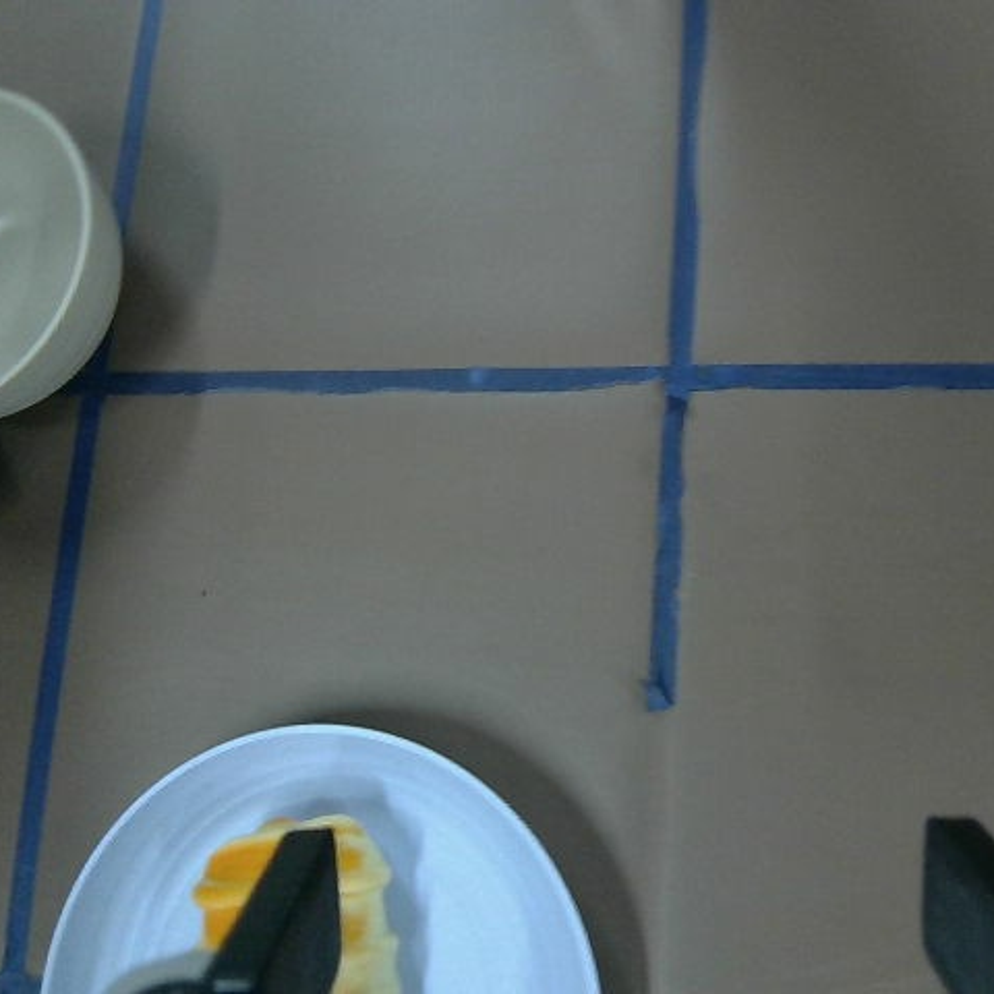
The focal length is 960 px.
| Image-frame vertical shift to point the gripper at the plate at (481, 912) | Down. |
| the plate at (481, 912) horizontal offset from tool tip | Left 3.8 centimeters. |
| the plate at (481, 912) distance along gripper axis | 16.9 centimeters. |
